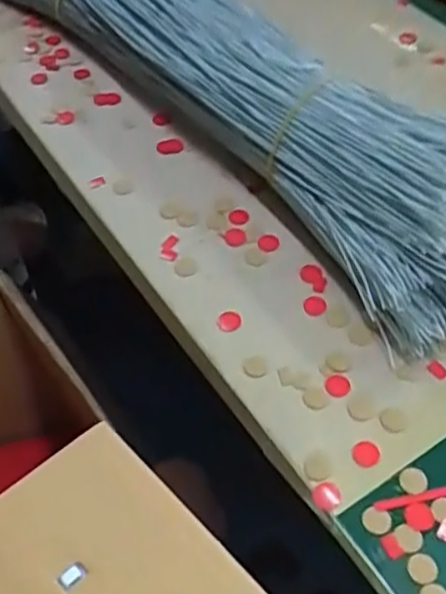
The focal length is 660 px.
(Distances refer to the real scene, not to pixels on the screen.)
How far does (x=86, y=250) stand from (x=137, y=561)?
1.105m

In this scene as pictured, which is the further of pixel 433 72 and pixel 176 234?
pixel 433 72

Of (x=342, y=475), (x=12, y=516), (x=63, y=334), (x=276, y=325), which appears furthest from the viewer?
(x=63, y=334)

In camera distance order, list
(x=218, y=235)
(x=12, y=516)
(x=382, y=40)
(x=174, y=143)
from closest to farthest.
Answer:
(x=12, y=516) → (x=218, y=235) → (x=174, y=143) → (x=382, y=40)

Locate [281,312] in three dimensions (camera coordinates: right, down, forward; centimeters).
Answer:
(3.5, 0.9, 38.8)

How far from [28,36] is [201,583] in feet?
1.584

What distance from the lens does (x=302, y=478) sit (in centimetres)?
32.8

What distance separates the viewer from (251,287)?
0.399 meters

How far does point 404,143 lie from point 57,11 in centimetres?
32.2

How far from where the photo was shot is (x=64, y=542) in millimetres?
260

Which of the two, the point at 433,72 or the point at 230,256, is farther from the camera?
the point at 433,72

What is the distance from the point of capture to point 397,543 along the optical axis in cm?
30.6

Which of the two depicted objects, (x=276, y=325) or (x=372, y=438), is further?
(x=276, y=325)

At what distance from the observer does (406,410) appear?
1.141 ft

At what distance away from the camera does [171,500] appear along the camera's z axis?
0.877 feet

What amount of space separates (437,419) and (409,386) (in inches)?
0.91

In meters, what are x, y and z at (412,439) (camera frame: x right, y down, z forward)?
(0.099, 0.074, 0.338)

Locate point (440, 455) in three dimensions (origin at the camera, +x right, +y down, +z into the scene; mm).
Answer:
(112, 82, 332)

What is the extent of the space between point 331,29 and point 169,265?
0.280 metres

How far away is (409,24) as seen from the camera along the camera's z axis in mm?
557

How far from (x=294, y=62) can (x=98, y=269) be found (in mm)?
974

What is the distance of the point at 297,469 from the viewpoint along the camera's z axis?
1.088 feet

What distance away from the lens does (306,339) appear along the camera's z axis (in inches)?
14.82
